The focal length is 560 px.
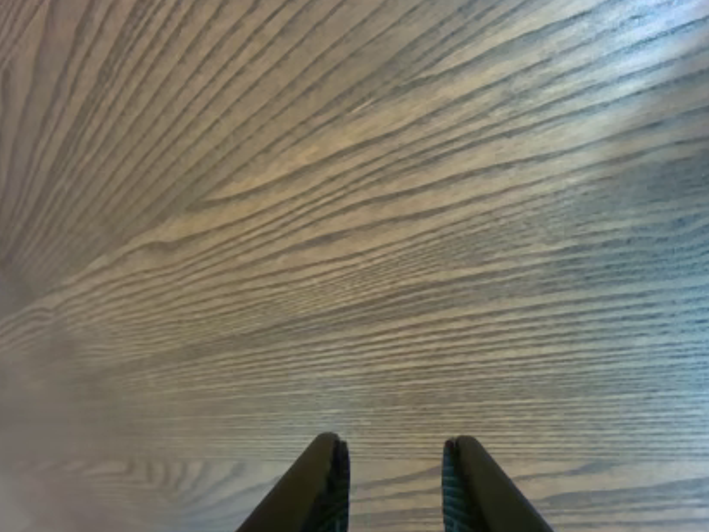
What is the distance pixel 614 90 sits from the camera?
15.4 cm

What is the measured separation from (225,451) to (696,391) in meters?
0.309

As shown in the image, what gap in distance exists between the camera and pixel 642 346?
0.183m

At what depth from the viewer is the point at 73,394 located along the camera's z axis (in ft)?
1.689

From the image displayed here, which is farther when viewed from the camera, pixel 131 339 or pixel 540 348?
pixel 131 339

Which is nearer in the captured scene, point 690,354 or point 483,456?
point 483,456

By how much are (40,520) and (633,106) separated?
94.7cm

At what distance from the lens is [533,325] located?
204 millimetres

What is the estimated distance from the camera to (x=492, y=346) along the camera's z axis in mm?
220

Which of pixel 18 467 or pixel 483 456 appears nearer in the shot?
pixel 483 456

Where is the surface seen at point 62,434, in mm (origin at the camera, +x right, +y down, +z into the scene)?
(-292, 169, 583)

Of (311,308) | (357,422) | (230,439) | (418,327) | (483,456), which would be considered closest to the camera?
(483,456)

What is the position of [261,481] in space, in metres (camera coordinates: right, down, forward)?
(-0.062, 0.146, 0.385)

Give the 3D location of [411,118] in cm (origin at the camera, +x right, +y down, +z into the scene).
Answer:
(2.0, -5.2, 19.6)

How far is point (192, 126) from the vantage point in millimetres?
263

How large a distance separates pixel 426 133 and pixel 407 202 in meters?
0.029

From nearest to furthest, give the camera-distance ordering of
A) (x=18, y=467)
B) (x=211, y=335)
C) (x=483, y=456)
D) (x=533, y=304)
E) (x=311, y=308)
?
(x=483, y=456) → (x=533, y=304) → (x=311, y=308) → (x=211, y=335) → (x=18, y=467)

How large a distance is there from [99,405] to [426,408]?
1.124ft

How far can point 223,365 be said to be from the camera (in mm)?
345

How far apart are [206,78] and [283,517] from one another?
0.217 m

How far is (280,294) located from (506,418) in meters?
0.123

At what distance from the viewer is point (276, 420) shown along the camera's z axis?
339 mm

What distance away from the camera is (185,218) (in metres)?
0.299
